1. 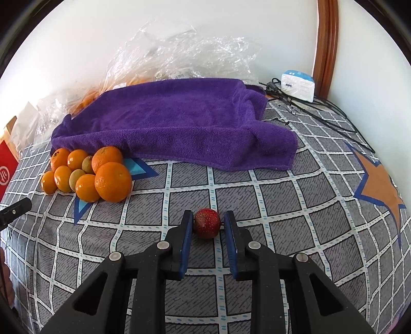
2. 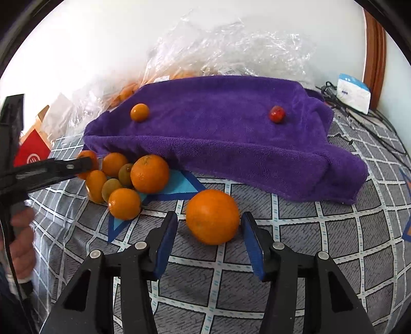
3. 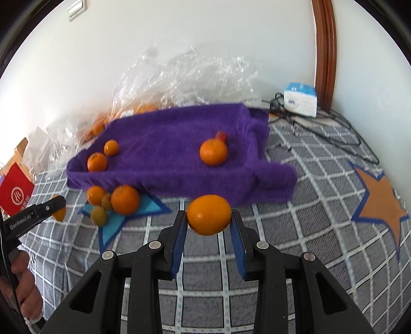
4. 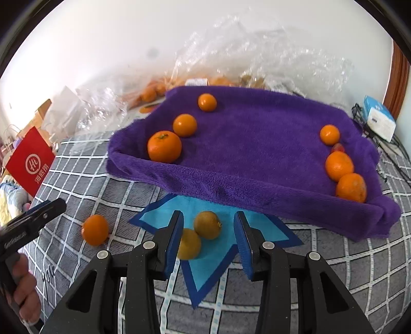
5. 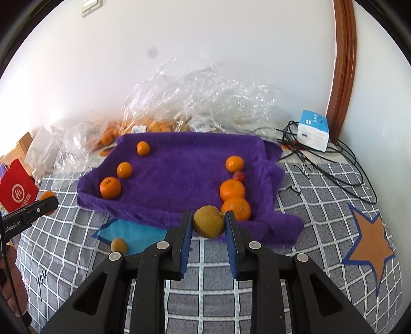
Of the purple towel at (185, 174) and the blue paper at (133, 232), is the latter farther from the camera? no
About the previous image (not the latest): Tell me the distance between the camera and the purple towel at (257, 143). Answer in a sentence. In camera coordinates, the purple towel at (257, 143) has a depth of 20.0 centimetres.
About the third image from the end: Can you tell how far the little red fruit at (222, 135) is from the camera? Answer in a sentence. In camera coordinates, the little red fruit at (222, 135) has a depth of 24.7 centimetres.
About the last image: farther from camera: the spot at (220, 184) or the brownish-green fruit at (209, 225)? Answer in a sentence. Between the spot at (220, 184) and the brownish-green fruit at (209, 225), the one lying at greater depth is the spot at (220, 184).
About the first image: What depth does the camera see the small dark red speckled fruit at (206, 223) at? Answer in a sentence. The z-distance from the camera to the small dark red speckled fruit at (206, 223) is 10.7 centimetres.
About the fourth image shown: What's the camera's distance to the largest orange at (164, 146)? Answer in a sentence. The camera sees the largest orange at (164, 146) at a depth of 17.3 centimetres.
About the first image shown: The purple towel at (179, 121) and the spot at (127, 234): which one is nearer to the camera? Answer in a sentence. Comparing how far the purple towel at (179, 121) and the spot at (127, 234) are from the camera, the nearer is the spot at (127, 234).
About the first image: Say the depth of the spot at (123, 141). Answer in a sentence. Judging by eye, the spot at (123, 141) is 16.2 centimetres from the camera.
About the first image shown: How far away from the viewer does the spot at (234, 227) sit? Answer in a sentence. The depth of the spot at (234, 227) is 9.3 centimetres.
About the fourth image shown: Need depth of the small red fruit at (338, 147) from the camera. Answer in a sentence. Judging by eye, the small red fruit at (338, 147) is 15.8 centimetres from the camera.
